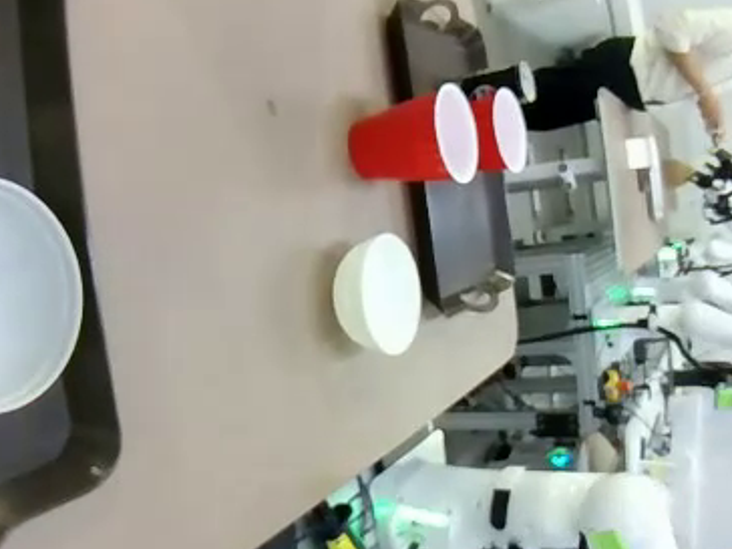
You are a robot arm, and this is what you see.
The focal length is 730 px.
**Question:** For a two-finger grasp, how wide is the red plastic cup at <421, 137>?
(1) 2.2 inches
(2) 3.2 inches
(3) 1.5 inches
**Answer:** (2) 3.2 inches

**Question:** How long is the red plastic cup at <421, 137> in reality?
(1) 14.9 inches
(2) 8.7 inches
(3) 5.1 inches
**Answer:** (3) 5.1 inches

